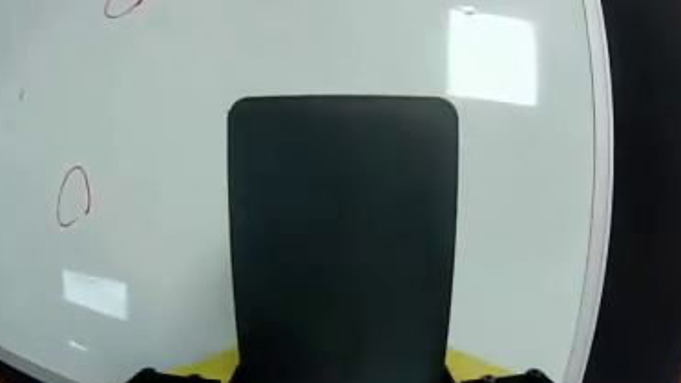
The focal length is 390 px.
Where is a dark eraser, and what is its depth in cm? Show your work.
Location: (344, 279)
Edges: (234, 300), (450, 300)
Apparent size = 450 − 234 = 216 px
Physical size ≈ 4.9 cm
Distance = focal length × physical size ÷ apparent size = 390 × 4.9 ÷ 216 = 8.8 cm
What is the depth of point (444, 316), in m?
0.084
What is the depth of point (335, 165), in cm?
8.1
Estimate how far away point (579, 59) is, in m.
0.210
